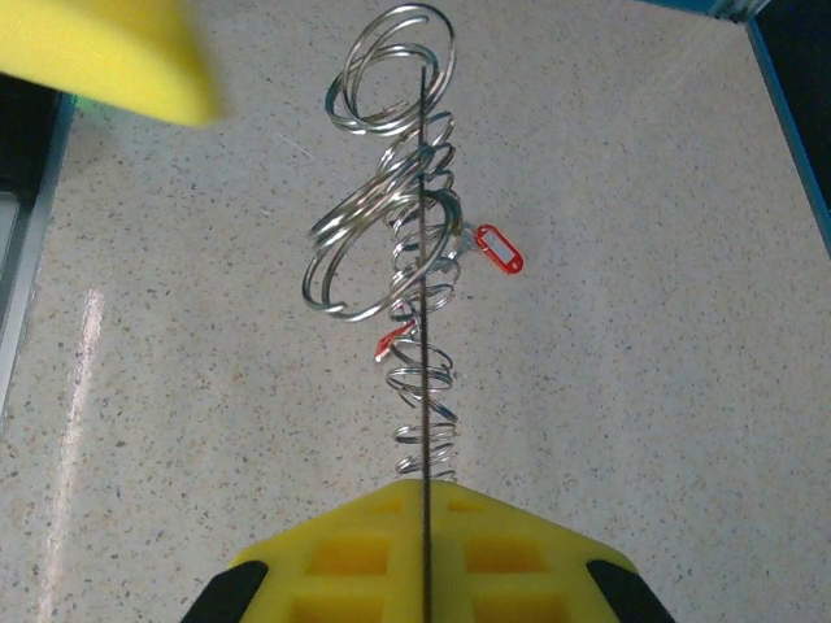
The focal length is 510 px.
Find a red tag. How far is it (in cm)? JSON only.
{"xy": [497, 247], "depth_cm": 41.6}
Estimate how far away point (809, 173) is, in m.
0.572
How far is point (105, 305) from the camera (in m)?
0.328
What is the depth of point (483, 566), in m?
0.073
